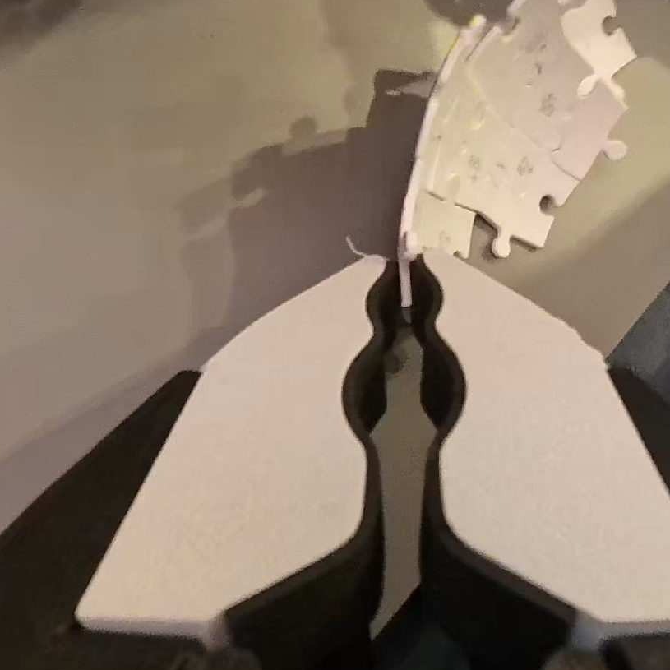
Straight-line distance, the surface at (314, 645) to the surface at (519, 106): 13.7 cm.
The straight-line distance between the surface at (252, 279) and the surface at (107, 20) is 5.9 cm.
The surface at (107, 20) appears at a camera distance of 13.6 cm.
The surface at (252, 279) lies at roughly 15.1 cm from the camera.
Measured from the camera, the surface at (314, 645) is 7.4 cm away.
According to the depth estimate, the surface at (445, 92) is 13.8 cm from the camera.
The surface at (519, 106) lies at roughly 16.2 cm from the camera.
